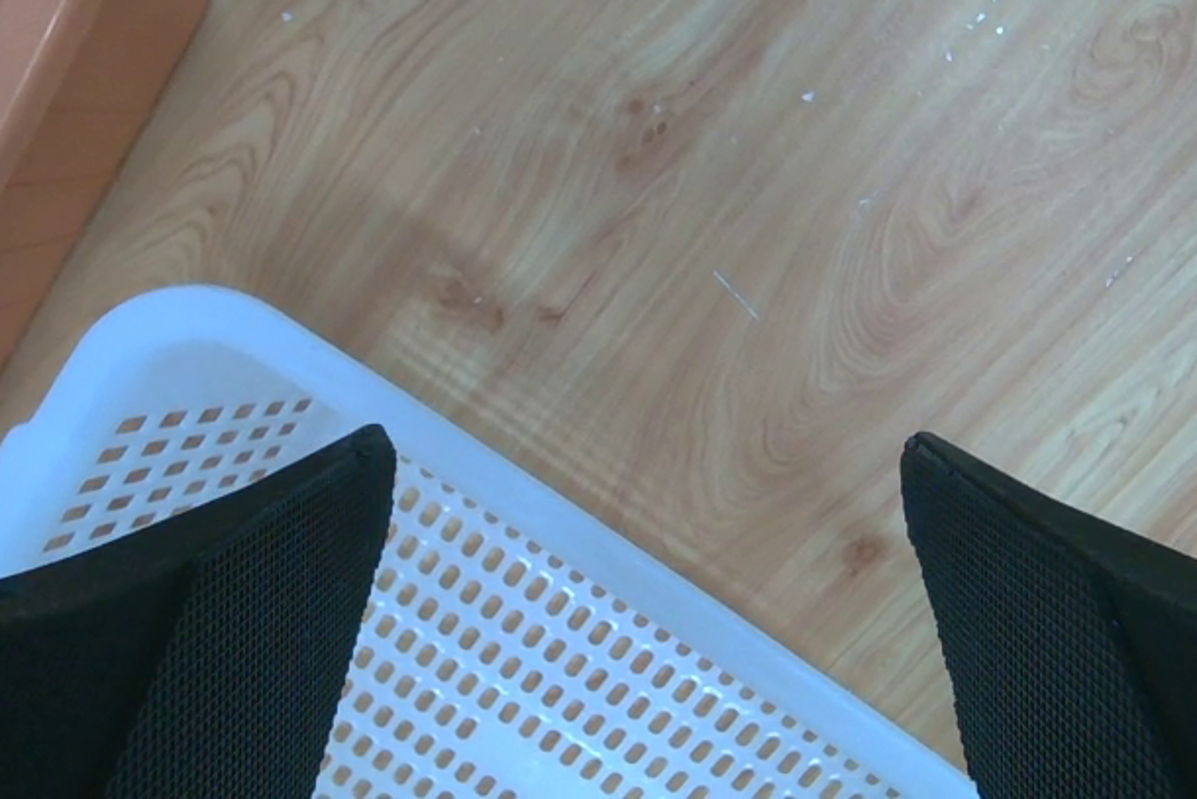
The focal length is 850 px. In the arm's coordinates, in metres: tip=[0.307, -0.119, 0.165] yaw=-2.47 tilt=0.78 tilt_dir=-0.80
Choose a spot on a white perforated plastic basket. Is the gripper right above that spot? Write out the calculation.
White perforated plastic basket: at (562, 680)
Spot straight below the gripper: (694, 347)
Offset right in the image ~ -0.046 m
Offset up in the image ~ -0.126 m
Image right, in the arm's axes = (cos(yaw), sin(yaw)) = (cos(-2.47), sin(-2.47)) = (-0.783, -0.622)
Image up, in the arm's axes = (-sin(yaw), cos(yaw)) = (0.622, -0.783)
Move = offset right * image right + offset up * image up = -0.046 * (-0.783, -0.622) + (-0.126) * (0.622, -0.783) = (-0.042, 0.127) m
Goal = tip + move = (0.307, -0.119) + (-0.042, 0.127) = (0.265, 0.008) m
Distance to move = sqrt((-0.042)**2 + 0.127**2) = 0.134 m
Lined up (within 0.02 m)? 0.134 >= 0.02, so no
